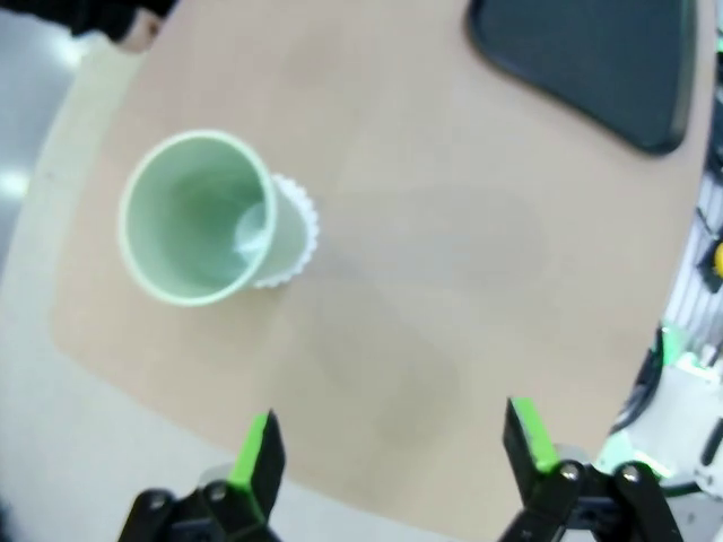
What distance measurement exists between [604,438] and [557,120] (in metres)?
0.318

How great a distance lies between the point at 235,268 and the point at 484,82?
0.276 m

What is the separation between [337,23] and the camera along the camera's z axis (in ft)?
1.116

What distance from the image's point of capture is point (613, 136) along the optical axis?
33.5cm

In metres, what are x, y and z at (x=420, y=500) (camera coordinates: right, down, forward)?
(0.057, 0.215, 0.353)

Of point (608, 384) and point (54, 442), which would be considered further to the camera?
point (54, 442)

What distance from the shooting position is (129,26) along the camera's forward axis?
1.632 ft

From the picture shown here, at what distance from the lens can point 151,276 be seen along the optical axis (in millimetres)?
202

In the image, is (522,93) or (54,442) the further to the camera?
(54,442)

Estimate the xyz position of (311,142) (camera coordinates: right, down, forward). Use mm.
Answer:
(-44, -117, 345)

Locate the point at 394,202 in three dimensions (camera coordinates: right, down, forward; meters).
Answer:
(0.028, -0.063, 0.345)

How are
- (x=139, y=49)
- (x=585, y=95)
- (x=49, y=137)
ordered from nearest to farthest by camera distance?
(x=585, y=95) → (x=139, y=49) → (x=49, y=137)

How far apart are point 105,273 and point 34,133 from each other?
1.579 m

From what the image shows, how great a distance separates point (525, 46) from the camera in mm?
332

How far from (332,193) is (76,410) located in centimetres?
154.8

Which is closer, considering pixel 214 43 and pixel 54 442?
pixel 214 43

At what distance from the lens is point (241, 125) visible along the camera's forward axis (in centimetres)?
34.6

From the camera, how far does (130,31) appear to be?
1.660 ft

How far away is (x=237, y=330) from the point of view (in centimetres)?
35.2

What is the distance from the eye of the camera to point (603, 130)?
1.100 ft

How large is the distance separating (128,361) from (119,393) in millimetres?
1158

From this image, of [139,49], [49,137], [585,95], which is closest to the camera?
[585,95]

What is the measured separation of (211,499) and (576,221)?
36.1 centimetres
